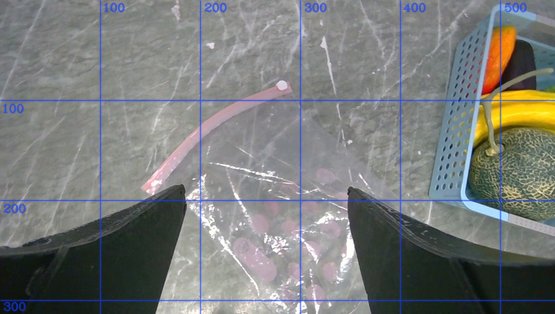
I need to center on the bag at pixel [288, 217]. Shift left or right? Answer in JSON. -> {"value": "right"}
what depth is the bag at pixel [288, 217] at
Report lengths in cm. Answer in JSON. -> {"value_cm": 40.4}
